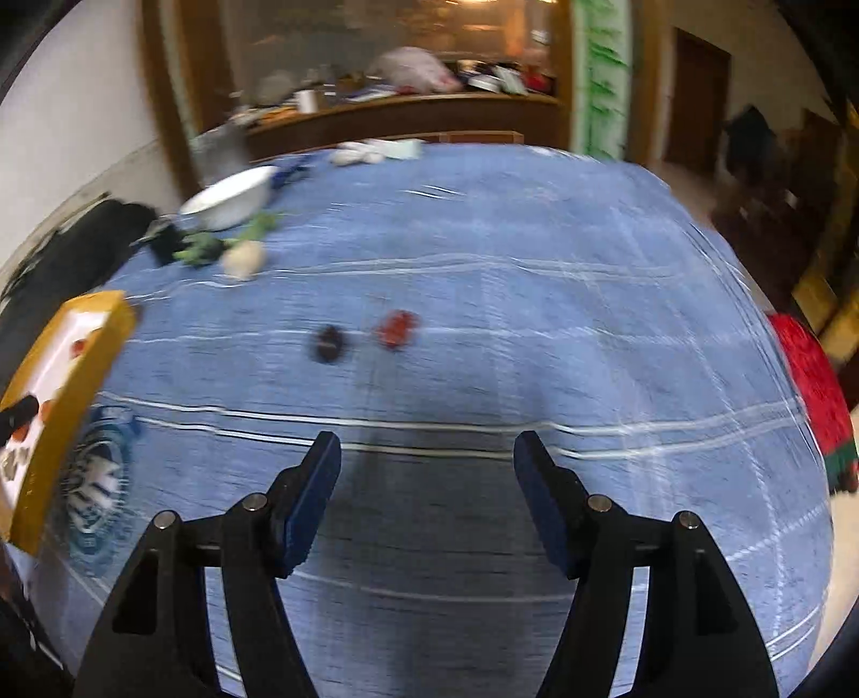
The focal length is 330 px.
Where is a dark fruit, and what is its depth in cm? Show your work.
Location: (327, 343)
Edges: (314, 358), (342, 330)
Apparent span = sqrt((342 - 314)^2 + (358 - 330)^2) = 40 px
True span: about 2.4 cm
Depth = focal length * true span / apparent span = 330 * 2.4 / 40 = 19.8 cm
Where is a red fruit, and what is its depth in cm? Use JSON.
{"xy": [395, 327], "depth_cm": 19.1}
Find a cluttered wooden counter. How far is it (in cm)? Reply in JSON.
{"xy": [407, 108], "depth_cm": 63.0}
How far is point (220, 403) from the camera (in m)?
0.18
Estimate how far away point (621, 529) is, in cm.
6.1
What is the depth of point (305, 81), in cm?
72.3
